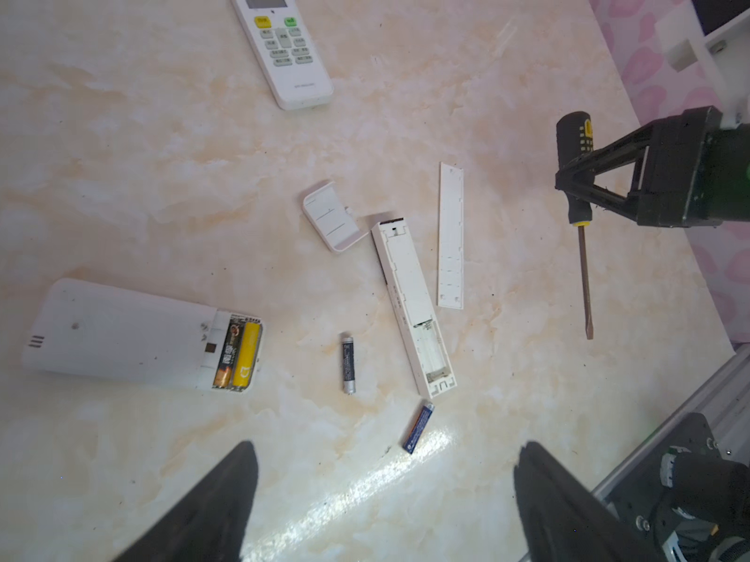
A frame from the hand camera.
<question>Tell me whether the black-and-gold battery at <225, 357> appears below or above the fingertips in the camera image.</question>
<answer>above</answer>
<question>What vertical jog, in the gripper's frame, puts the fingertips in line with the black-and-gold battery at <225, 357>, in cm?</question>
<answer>5.9 cm down</answer>
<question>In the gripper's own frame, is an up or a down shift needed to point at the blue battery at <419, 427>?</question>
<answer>down</answer>
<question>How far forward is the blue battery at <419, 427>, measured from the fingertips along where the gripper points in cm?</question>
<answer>~12.7 cm</answer>
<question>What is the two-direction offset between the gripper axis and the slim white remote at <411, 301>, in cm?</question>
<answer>2.5 cm to the right, 5.1 cm down</answer>
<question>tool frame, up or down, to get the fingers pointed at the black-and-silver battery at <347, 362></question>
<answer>down</answer>
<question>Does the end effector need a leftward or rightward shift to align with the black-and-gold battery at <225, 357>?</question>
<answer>left</answer>
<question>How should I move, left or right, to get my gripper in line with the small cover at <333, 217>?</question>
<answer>left</answer>
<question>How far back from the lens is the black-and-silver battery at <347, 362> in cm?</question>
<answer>~26.1 cm</answer>
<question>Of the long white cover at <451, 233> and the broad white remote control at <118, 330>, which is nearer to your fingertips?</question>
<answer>the broad white remote control</answer>
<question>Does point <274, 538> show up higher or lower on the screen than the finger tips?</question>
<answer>lower</answer>
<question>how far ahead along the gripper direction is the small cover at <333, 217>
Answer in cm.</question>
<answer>~22.2 cm</answer>
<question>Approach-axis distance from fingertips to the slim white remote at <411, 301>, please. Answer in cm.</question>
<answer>~17.8 cm</answer>
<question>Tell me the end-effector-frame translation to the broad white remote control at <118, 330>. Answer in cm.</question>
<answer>17.6 cm to the left, 3.4 cm down, 11.4 cm forward</answer>
